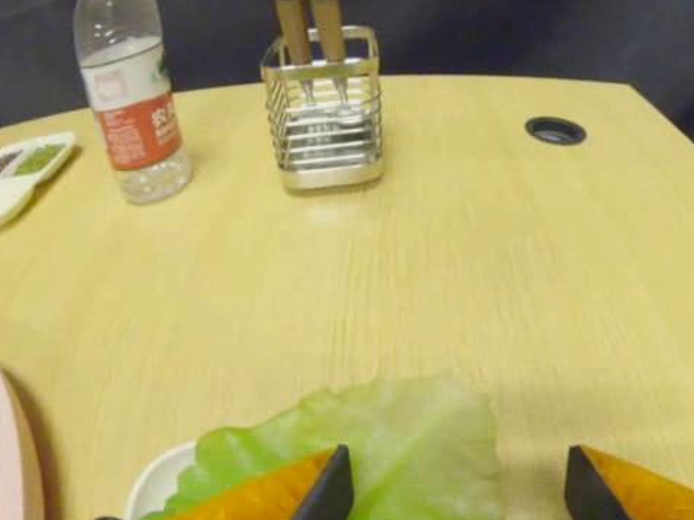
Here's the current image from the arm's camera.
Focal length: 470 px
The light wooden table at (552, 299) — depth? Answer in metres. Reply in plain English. By my estimate, the light wooden table at (552, 299) is 0.243 m from the camera.
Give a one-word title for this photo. Tabletop
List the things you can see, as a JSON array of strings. ["light wooden table", "plastic bottle with a red and white label", "metal wire utensil holder", "utensils with brown handles", "green leaf", "white dish", "white tray with compartments", "pink rounded object", "round black table fitting", "orange and black gripper fingers"]
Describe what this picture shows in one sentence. A gripper with orange and black fingers is at a leafy green vegetable on a light wooden table, with a plastic bottle and a metal utensil holder farther back.
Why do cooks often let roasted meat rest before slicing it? Resting helps the meat keep more of its juices when it is cut.
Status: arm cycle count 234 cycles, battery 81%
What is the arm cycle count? The arm cycle count is 234 cycles.
